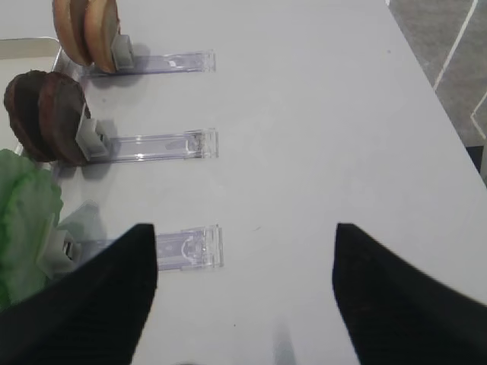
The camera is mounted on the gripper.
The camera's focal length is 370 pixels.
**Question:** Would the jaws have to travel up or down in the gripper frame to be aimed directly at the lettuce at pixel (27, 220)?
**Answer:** You'd move down.

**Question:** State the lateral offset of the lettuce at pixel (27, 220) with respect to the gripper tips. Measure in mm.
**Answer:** 136mm to the left, more or less.

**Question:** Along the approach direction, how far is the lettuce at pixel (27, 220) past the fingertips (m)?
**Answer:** The lettuce at pixel (27, 220) is 0.104m ahead.

